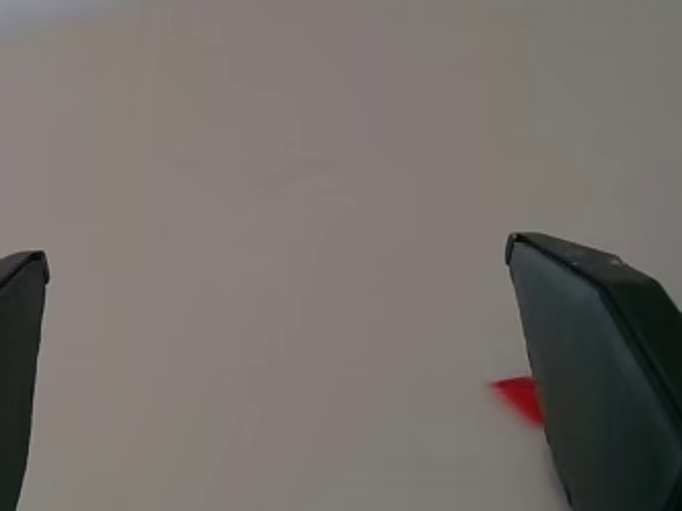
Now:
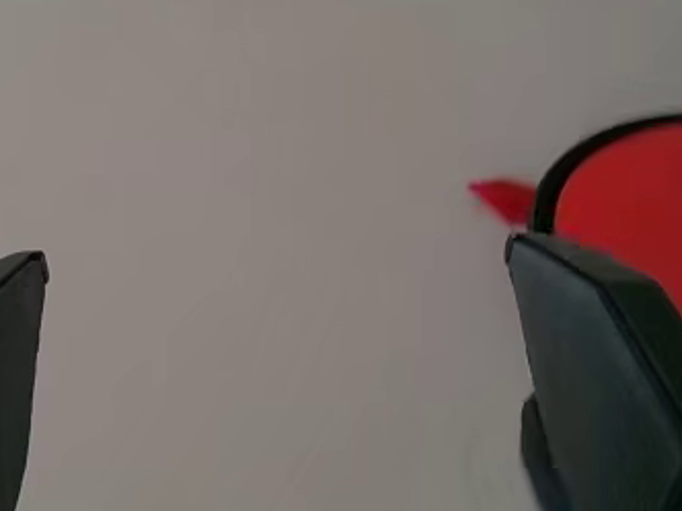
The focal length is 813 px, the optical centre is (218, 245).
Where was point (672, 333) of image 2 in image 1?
on the gripper
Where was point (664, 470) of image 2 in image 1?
on the gripper
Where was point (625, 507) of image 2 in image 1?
on the gripper
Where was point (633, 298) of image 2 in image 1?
on the gripper
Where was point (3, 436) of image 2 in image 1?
on the gripper
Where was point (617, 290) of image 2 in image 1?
on the gripper
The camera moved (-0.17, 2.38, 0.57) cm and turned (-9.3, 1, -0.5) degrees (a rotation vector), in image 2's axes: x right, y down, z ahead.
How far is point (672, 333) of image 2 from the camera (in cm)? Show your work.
In image 1: it moves with the camera, so can't triangulate
Estimated depth: about 8.7 cm
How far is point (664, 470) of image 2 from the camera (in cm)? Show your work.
In image 1: it moves with the camera, so can't triangulate
Estimated depth: about 7.7 cm
